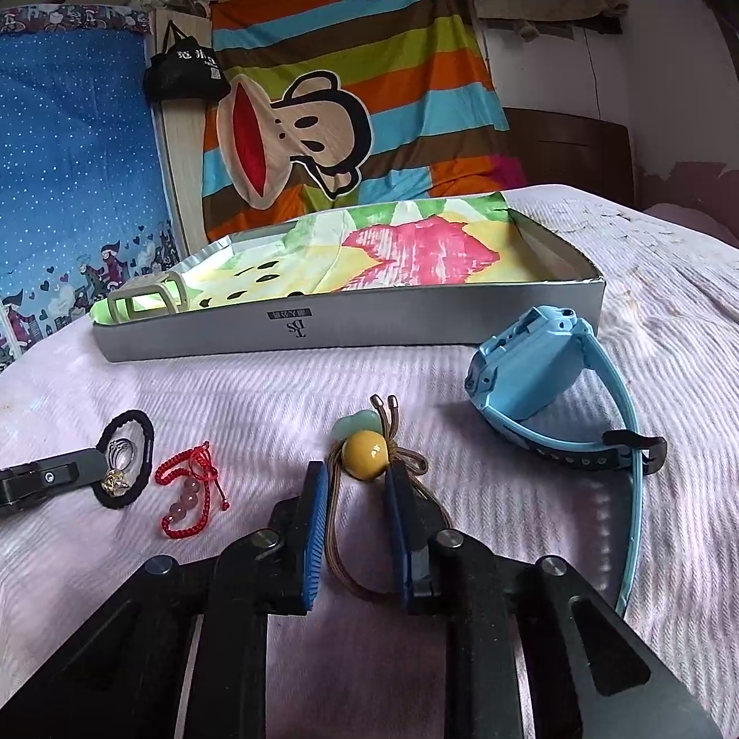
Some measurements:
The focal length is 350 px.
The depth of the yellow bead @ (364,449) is 12.1 centimeters.
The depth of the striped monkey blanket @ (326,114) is 118.3 centimeters.
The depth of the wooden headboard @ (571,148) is 105.2 centimeters.
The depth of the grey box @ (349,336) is 18.0 centimeters.
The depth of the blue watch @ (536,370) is 11.9 centimeters.
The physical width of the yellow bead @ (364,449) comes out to 1.6 centimeters.
